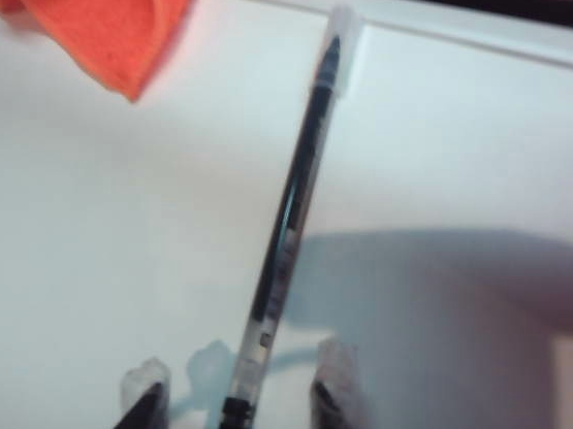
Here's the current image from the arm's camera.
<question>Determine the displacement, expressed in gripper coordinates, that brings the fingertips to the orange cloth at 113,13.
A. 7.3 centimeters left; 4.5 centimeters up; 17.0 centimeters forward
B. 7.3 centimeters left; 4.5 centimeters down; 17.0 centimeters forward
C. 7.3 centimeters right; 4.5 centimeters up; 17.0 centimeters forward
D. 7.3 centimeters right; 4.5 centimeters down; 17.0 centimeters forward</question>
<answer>A. 7.3 centimeters left; 4.5 centimeters up; 17.0 centimeters forward</answer>
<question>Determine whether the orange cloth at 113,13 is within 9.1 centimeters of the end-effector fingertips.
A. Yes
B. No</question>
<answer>B. No</answer>
